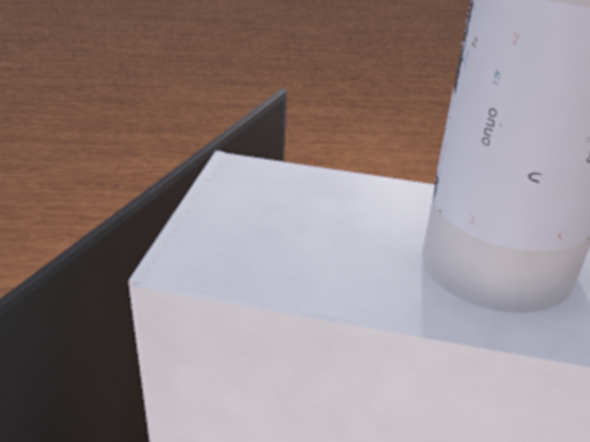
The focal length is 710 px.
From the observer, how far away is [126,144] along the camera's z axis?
1.846 meters

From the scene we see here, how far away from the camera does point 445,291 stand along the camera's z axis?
1.252ft

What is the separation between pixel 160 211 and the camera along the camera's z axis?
2.374 feet

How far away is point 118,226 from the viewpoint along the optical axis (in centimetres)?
66.3

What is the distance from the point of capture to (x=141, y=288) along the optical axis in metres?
0.373

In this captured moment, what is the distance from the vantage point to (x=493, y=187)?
0.338 m

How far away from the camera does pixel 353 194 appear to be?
464mm

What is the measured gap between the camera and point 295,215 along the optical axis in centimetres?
44.0
